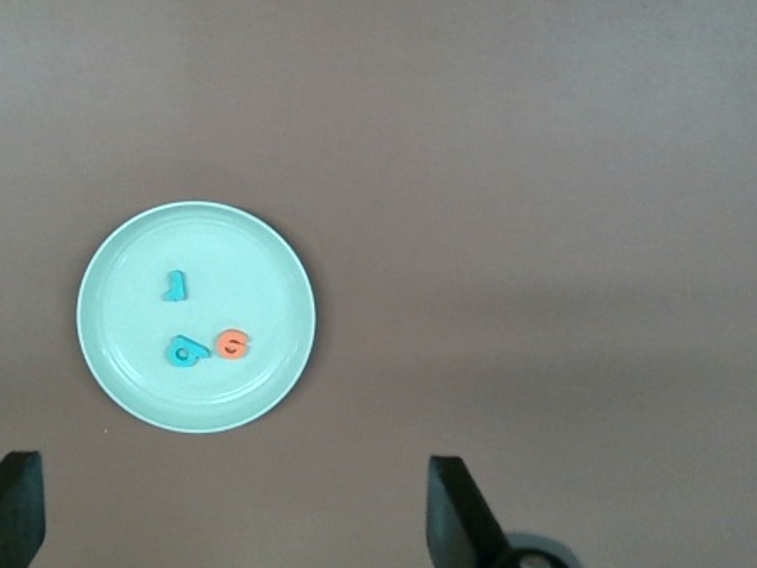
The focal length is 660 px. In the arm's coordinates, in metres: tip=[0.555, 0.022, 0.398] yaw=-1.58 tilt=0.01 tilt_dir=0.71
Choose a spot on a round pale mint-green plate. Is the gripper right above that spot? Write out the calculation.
Round pale mint-green plate: at (244, 279)
Going straight down, the gripper lands at: (271, 254)
Gap right in the picture ≈ -0.024 m
Gap up in the picture ≈ -0.023 m
Picture right, in the arm's axes = (cos(yaw), sin(yaw)) = (cos(-1.58), sin(-1.58)) = (-0.009, -1.000)
Picture up, in the arm's axes = (-sin(yaw), cos(yaw)) = (1.000, -0.009)
Move = gap right · picture right + gap up · picture up = -0.024 · (-0.009, -1.000) + (-0.023) · (1.000, -0.009) = (-0.023, 0.024) m
New position = tip + move = (0.555, 0.022) + (-0.023, 0.024) = (0.532, 0.046) m
Distance to move = √((-0.023)² + 0.024²) = 0.033 m
Lined up (within 0.02 m)? 0.033 ≥ 0.02, so no
